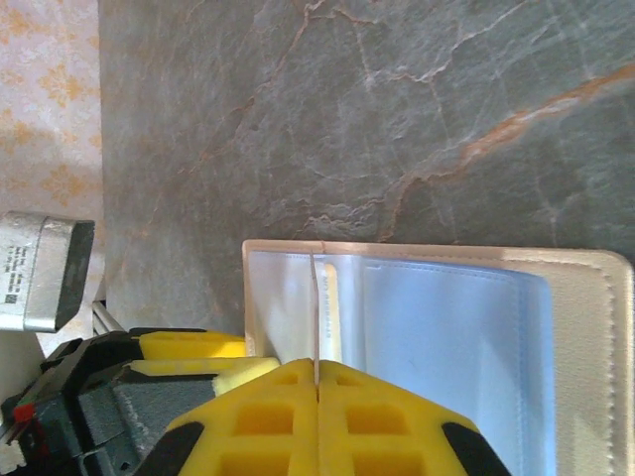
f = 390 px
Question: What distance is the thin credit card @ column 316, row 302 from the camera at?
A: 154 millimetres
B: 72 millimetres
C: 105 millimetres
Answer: A

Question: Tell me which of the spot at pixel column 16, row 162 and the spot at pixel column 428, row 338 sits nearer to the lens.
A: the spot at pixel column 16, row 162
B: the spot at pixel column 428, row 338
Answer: B

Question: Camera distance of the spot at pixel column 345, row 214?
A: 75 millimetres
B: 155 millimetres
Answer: B

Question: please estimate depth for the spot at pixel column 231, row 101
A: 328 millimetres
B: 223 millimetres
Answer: B

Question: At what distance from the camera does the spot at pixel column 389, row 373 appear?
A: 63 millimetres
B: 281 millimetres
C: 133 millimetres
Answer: C

